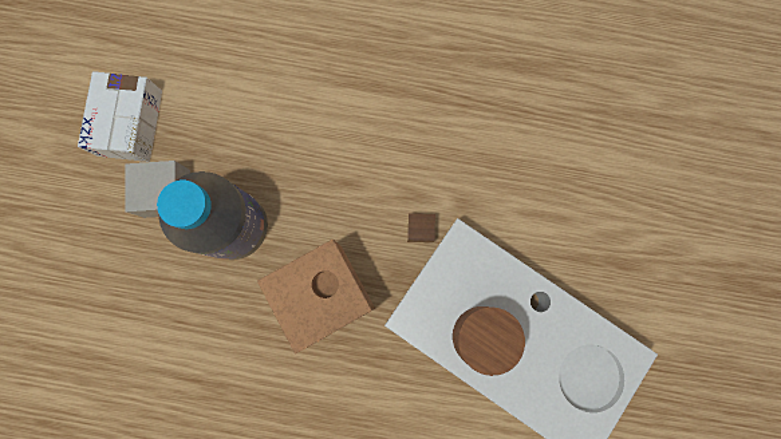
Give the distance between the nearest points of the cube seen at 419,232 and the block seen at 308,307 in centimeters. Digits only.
4.9
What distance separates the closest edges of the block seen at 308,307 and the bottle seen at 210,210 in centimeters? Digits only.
3.1
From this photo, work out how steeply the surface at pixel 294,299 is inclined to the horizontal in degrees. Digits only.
0
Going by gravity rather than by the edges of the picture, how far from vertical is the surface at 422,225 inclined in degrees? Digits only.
90
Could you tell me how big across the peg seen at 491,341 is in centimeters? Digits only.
4.5
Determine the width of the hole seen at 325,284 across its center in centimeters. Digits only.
1.9
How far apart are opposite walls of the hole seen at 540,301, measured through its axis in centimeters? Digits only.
1.6
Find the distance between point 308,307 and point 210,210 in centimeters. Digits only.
9.6
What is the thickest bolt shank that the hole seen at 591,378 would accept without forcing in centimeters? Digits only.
4.9
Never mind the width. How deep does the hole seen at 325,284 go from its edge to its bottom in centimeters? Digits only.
1.4
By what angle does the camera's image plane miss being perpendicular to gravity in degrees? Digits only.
7
